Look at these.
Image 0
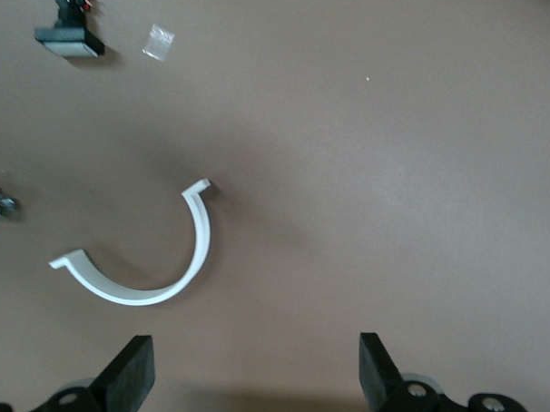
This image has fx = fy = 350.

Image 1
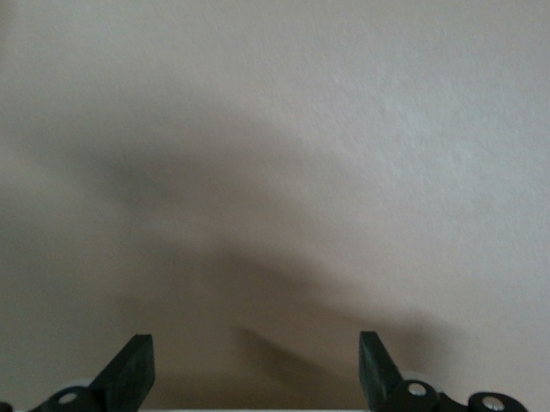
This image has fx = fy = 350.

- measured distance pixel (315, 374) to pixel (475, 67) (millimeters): 183
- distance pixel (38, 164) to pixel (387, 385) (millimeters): 196
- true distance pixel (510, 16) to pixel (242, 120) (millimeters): 135
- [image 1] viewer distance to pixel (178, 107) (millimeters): 178
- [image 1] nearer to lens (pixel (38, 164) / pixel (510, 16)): pixel (510, 16)
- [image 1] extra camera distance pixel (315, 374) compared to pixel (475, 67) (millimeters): 36
